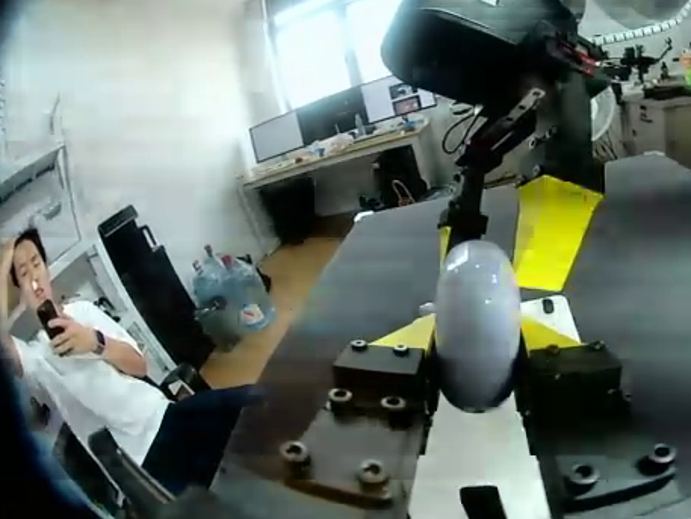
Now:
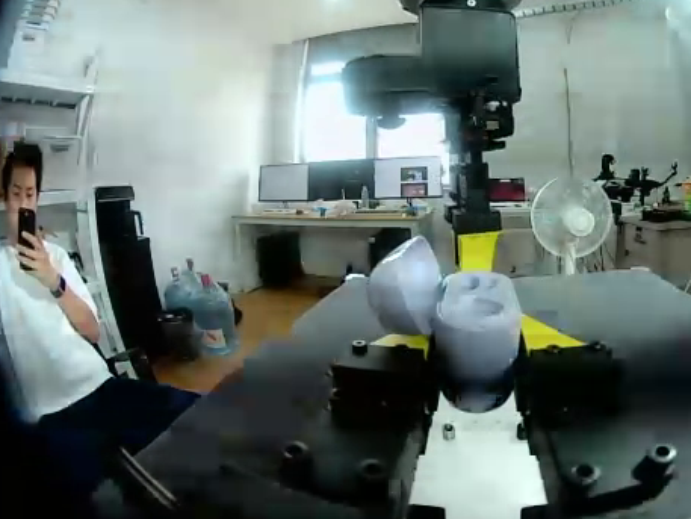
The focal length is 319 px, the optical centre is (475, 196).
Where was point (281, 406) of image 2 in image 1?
[320, 389]
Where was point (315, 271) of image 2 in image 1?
[330, 211]
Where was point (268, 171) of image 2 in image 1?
[258, 131]
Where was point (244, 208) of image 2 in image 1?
[245, 174]
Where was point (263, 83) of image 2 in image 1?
[230, 50]
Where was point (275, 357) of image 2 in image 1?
[303, 334]
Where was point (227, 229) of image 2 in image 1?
[235, 200]
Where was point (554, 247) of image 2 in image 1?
hidden
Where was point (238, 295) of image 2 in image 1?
[262, 261]
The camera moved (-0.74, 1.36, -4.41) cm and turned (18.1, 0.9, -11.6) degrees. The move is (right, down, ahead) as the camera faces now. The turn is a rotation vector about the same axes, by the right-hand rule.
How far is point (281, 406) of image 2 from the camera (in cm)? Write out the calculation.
In image 1: (320, 389)
Lens distortion: too large to triangulate
Estimated depth ≈ 22.0 cm
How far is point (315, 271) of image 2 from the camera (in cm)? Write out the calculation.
In image 1: (330, 211)
Lens distortion: too large to triangulate
Estimated depth ≈ 274.4 cm
